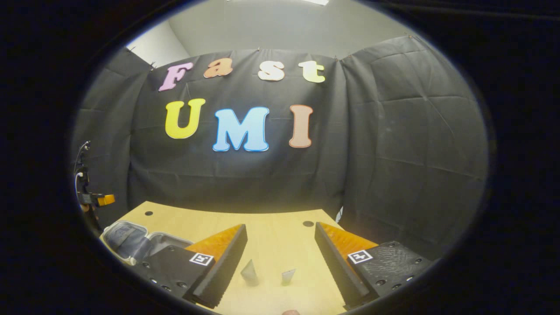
the surface at (180, 174) vs the surface at (383, 167) nearer: The surface at (383, 167)
the surface at (281, 247)-to-surface at (290, 191) depth gap: 15.9 inches
camera-to-surface at (167, 109) distance: 25.6 inches
the surface at (208, 130) distance from viewpoint: 28.6 inches
the surface at (175, 162) observed depth: 27.3 inches
est. distance the surface at (180, 174) to the surface at (383, 167): 46.8 inches
